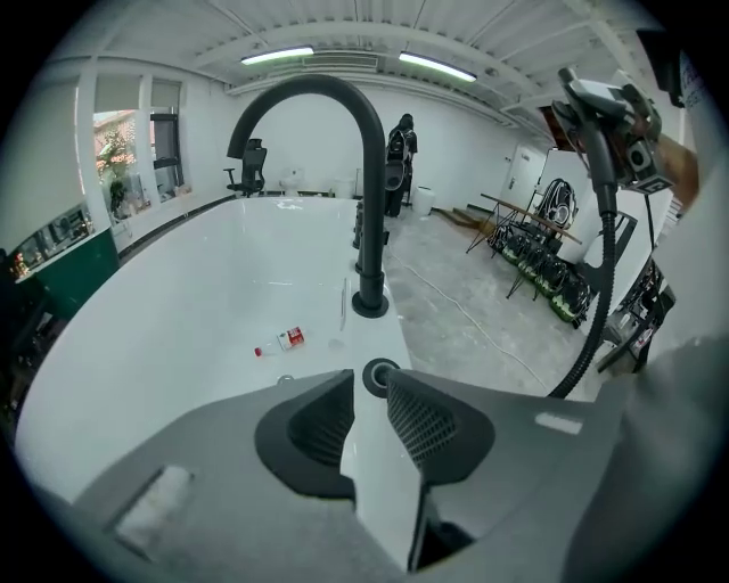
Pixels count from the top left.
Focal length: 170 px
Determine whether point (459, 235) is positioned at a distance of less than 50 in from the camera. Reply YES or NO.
NO
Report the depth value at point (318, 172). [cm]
roughly 328.7 cm
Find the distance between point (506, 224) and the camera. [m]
roughly 2.107 m
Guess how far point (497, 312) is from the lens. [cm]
roughly 115.6 cm
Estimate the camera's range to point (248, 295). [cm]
roughly 76.9 cm
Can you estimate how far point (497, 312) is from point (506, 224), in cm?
roughly 185.1 cm
